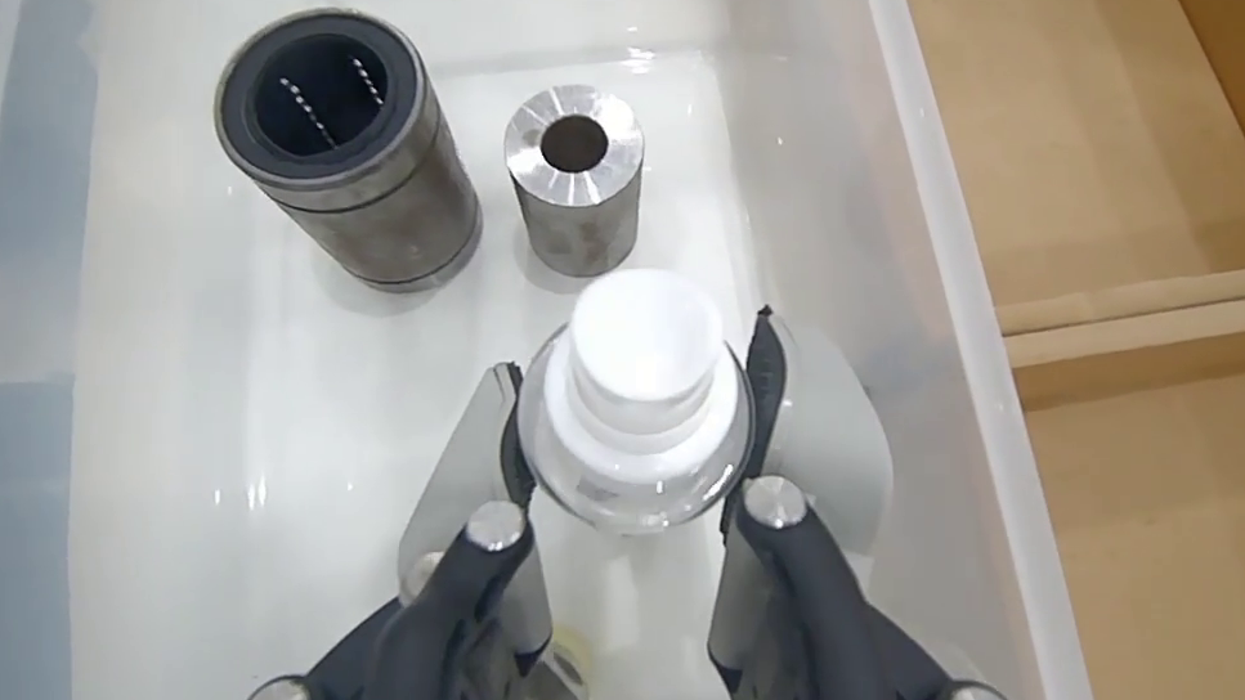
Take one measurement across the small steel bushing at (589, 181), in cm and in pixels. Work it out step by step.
Physical span: about 3.5 cm
Edge pixels: (511, 181), (641, 181)
Apparent span = 641 - 511 = 130 px
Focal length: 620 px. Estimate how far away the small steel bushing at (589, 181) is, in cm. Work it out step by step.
Depth = focal length * physical span / apparent span = 620 * 3.5 / 130 = 16.7 cm
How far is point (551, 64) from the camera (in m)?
0.23
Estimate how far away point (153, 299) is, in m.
0.18
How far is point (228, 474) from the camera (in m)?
0.19
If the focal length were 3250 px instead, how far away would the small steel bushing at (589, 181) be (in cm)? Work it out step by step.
Depth = focal length * physical span / apparent span = 3250 * 3.5 / 130 = 87.5 cm
